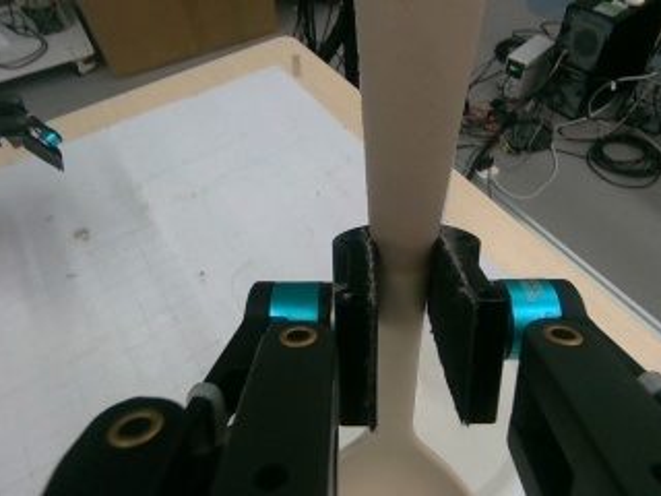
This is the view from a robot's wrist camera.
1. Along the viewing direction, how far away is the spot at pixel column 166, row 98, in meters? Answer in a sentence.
The range from the camera to the spot at pixel column 166, row 98 is 0.664 meters.
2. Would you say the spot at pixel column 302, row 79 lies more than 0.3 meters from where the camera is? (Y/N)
Y
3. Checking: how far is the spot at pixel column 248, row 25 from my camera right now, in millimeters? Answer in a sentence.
The range from the camera to the spot at pixel column 248, row 25 is 2010 millimeters.
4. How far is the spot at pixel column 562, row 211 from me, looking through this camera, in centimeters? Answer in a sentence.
Looking through the camera, the spot at pixel column 562, row 211 is about 128.9 centimeters away.
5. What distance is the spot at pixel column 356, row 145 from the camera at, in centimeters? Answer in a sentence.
The range from the camera to the spot at pixel column 356, row 145 is 56.5 centimeters.
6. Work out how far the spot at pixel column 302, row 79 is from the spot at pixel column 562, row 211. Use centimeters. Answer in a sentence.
The Euclidean distance from the spot at pixel column 302, row 79 to the spot at pixel column 562, row 211 measures 96.5 centimeters.
